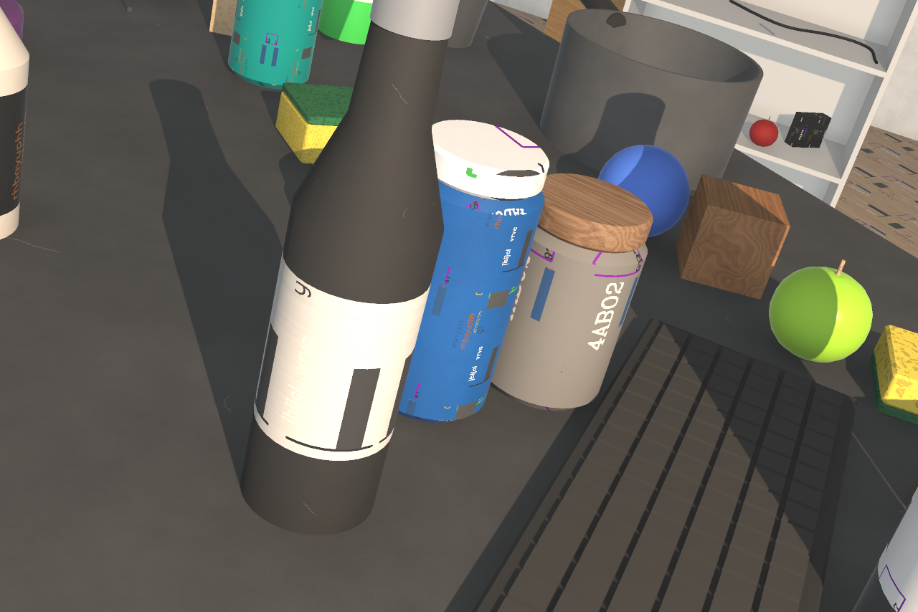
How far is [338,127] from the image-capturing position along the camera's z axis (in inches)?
17.37

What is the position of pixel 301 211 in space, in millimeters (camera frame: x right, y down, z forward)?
(-59, -35, 443)

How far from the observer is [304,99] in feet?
2.76

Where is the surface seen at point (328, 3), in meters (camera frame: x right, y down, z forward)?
(-0.121, -0.281, 1.096)

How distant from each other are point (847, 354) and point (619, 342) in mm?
146

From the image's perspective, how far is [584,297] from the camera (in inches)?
23.17

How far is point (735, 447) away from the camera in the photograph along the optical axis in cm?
60.8

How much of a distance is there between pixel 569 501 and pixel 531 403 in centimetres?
9.2

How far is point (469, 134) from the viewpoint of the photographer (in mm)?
555

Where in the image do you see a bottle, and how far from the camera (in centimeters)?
[352, 286], 44.2 centimeters

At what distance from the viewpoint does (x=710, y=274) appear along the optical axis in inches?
32.03

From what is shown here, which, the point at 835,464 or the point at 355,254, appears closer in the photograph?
the point at 355,254

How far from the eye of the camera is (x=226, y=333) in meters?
0.62

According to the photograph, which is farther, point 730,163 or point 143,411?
point 730,163

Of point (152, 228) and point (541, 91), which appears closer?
point (152, 228)

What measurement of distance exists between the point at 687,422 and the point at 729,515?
8.0 centimetres

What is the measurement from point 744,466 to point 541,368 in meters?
0.11

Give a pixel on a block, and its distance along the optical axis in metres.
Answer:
(731,236), 0.799 metres

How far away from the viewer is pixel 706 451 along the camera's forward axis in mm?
598
